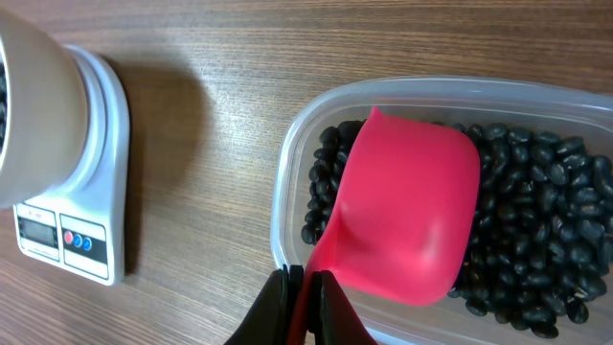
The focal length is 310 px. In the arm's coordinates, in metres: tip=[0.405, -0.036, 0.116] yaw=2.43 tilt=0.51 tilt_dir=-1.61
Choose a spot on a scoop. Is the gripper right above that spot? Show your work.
Scoop: pixel (390, 247)
Spot straight below the gripper: (302, 286)
Offset right in the image ≈ 0.022 m
Offset up in the image ≈ 0.003 m
Image right, in the arm's axes = (cos(yaw), sin(yaw)) = (cos(2.43), sin(2.43)) = (-0.757, 0.653)
Image up, in the arm's axes = (-sin(yaw), cos(yaw)) = (-0.653, -0.757)
Move = offset right × image right + offset up × image up = 0.022 × (-0.757, 0.653) + 0.003 × (-0.653, -0.757) = (-0.019, 0.012) m
Target = tip + move = (0.405, -0.036) + (-0.019, 0.012) = (0.386, -0.024) m
Distance to move = √((-0.019)² + 0.012²) = 0.022 m
Lined up (within 0.02 m)? 0.022 ≥ 0.02, so no
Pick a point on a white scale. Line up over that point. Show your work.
White scale: pixel (69, 220)
Spot straight below the gripper: (302, 286)
Offset right in the image ≈ -0.283 m
Offset up in the image ≈ -0.022 m (measured in the arm's xy plane; from this camera angle, the point appears above the landing spot)
Image right, in the arm's axes = (cos(yaw), sin(yaw)) = (cos(2.43), sin(2.43)) = (-0.757, 0.653)
Image up, in the arm's axes = (-sin(yaw), cos(yaw)) = (-0.653, -0.757)
Move = offset right × image right + offset up × image up = -0.283 × (-0.757, 0.653) + (-0.022) × (-0.653, -0.757) = (0.229, -0.168) m
Target = tip + move = (0.405, -0.036) + (0.229, -0.168) = (0.634, -0.204) m
Distance to move = √(0.229² + (-0.168)²) = 0.284 m
Already lined up (within 0.02 m)? 0.284 ≥ 0.02, so no
